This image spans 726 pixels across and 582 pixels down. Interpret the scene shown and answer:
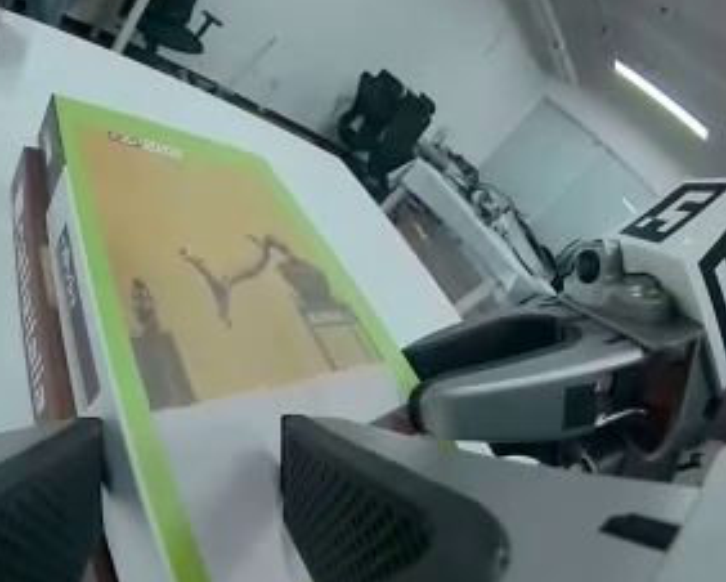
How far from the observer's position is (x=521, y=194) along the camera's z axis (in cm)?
554.2

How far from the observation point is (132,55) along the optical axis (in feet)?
6.809

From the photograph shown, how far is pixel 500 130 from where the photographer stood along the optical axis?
589.7 cm

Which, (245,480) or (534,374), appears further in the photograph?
(534,374)

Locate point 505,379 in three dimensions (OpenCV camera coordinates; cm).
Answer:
(5.9, 3.6, 17.1)

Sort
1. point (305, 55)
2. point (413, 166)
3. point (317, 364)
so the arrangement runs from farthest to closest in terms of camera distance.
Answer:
point (305, 55) → point (413, 166) → point (317, 364)

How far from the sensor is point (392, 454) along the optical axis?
0.085 metres

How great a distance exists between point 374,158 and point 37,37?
382.7 centimetres

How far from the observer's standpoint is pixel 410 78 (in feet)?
13.602

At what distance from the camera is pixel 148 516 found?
7.5 cm

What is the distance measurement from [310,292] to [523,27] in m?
5.752

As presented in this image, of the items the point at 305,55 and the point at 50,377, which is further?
the point at 305,55

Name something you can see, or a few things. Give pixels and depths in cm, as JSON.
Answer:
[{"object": "dark red book", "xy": [45, 323], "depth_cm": 10.7}]

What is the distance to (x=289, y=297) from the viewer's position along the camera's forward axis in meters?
0.155

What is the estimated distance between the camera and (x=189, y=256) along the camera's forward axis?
0.119 metres

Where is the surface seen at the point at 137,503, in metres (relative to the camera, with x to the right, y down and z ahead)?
(-0.048, 0.053, 0.077)

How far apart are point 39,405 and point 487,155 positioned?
6.641 m

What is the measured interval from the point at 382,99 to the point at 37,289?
377.1cm
